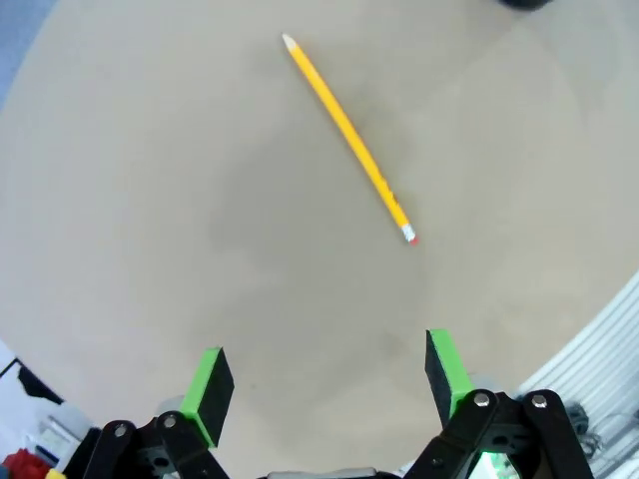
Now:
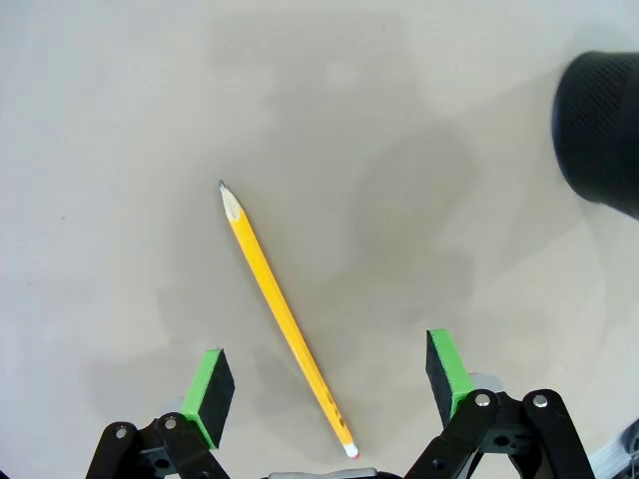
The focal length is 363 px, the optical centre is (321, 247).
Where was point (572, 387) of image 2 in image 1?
[580, 168]
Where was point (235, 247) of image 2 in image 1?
[297, 74]
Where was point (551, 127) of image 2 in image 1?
out of view
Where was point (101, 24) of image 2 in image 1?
out of view
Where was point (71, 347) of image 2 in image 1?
[178, 198]
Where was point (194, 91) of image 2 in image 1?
out of view
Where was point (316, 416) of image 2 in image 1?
[377, 204]
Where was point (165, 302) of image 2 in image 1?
[254, 127]
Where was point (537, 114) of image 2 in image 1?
out of view
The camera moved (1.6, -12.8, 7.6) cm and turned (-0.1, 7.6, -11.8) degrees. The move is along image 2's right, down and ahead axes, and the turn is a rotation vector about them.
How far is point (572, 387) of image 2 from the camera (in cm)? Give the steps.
In image 1: (580, 168)
Lens distortion: too large to triangulate
Estimated depth ≈ 20.7 cm
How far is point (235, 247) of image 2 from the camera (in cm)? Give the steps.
In image 1: (297, 74)
Lens distortion: too large to triangulate
Estimated depth ≈ 16.0 cm
